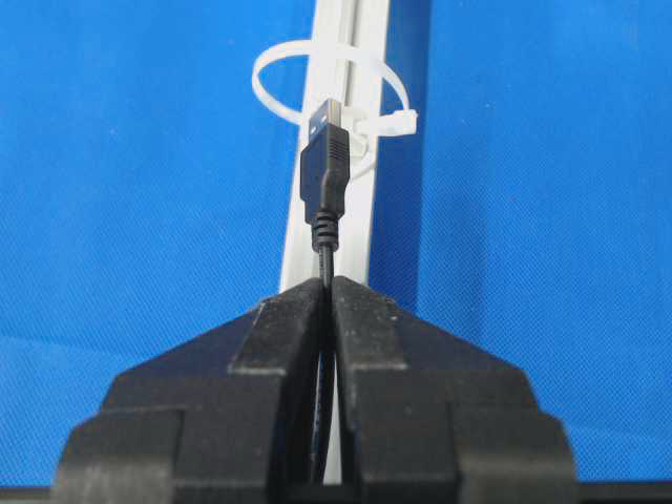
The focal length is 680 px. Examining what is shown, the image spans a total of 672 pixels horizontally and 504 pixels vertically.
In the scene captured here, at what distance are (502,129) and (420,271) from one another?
0.254ft

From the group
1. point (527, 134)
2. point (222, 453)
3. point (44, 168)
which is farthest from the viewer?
point (527, 134)

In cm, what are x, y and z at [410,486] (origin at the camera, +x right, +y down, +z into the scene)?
(0.8, 2.4, 7.2)

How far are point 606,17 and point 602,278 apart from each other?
0.14m

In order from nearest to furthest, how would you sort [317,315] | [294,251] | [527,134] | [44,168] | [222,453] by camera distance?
[222,453], [317,315], [294,251], [44,168], [527,134]

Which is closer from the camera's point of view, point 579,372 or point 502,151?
point 579,372

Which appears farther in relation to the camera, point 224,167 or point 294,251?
point 224,167

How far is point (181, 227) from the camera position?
26.2 centimetres

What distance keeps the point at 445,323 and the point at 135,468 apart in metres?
0.20

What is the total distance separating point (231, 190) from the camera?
0.27m

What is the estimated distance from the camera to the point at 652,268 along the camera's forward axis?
0.27m

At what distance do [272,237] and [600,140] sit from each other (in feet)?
0.49

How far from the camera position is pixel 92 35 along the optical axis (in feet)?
0.96

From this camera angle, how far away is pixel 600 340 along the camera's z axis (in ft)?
0.85

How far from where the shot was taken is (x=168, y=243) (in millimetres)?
259

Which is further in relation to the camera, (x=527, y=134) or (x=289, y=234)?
(x=527, y=134)

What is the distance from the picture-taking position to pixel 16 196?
26.0 centimetres

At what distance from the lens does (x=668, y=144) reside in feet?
0.98

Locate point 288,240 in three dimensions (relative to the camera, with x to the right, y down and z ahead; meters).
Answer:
(-0.015, -0.007, 0.243)

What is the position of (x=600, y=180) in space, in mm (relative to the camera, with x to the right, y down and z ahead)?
(114, -35, 288)

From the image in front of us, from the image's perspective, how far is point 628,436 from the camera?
0.809ft

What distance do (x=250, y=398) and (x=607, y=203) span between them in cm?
24.1

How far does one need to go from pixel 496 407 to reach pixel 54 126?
9.60 inches
